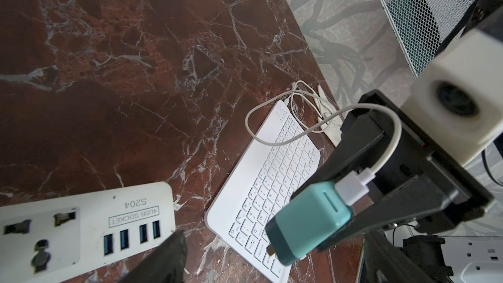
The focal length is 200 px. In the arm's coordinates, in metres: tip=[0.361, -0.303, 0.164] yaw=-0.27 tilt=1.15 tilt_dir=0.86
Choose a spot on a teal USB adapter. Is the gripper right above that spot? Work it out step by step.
Teal USB adapter: at (318, 212)
Going straight down, the gripper lands at: (166, 243)
Error right in the picture ≈ 0.025 m
Error up in the picture ≈ 0.013 m
Picture right, in the arm's axes = (cos(yaw), sin(yaw)) = (cos(-0.27), sin(-0.27)) = (0.964, -0.267)
Picture up, in the arm's axes = (-sin(yaw), cos(yaw)) = (0.267, 0.964)
Move = error right × picture right + error up × picture up = 0.025 × (0.964, -0.267) + 0.013 × (0.267, 0.964) = (0.028, 0.006) m
New position = tip + move = (0.361, -0.303) + (0.028, 0.006) = (0.389, -0.297) m
Length of the move = √(0.028² + 0.006²) = 0.029 m
Lined up (within 0.02 m)? 0.029 ≥ 0.02, so no
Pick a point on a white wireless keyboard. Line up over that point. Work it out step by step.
White wireless keyboard: at (271, 170)
Going straight down, the gripper lands at: (166, 243)
Error right in the picture ≈ 0.135 m
Error up in the picture ≈ 0.098 m
Picture right, in the arm's axes = (cos(yaw), sin(yaw)) = (cos(-0.27), sin(-0.27)) = (0.964, -0.267)
Picture up, in the arm's axes = (-sin(yaw), cos(yaw)) = (0.267, 0.964)
Move = error right × picture right + error up × picture up = 0.135 × (0.964, -0.267) + 0.098 × (0.267, 0.964) = (0.156, 0.058) m
New position = tip + move = (0.361, -0.303) + (0.156, 0.058) = (0.517, -0.245) m
Length of the move = √(0.156² + 0.058²) = 0.166 m
Lined up before moving (within 0.02 m)? 0.166 ≥ 0.02, so no
